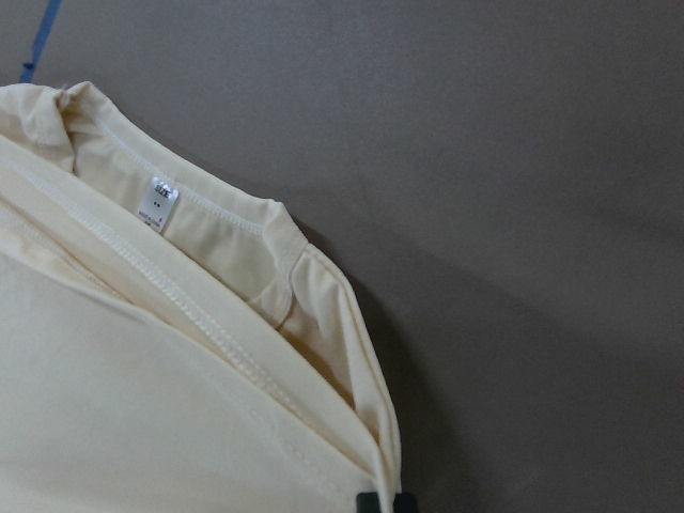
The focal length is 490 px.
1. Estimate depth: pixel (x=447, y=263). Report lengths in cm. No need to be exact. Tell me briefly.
Around 19 cm.
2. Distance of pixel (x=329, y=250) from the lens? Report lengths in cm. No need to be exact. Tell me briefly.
Somewhere near 21 cm.
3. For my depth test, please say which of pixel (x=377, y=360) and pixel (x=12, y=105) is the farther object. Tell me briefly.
Pixel (x=12, y=105), it's more distant.
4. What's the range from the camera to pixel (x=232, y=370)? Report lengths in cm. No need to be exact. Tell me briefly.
20 cm or so.
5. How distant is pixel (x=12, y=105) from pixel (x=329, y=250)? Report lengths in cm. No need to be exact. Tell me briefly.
21 cm or so.
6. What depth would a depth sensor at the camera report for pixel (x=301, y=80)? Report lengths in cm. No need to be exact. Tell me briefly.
Maybe 22 cm.
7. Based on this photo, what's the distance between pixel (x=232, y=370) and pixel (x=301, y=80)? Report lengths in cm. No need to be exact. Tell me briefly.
I get 13 cm.
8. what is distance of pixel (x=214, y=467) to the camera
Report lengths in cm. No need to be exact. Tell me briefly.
Depth: 20 cm.
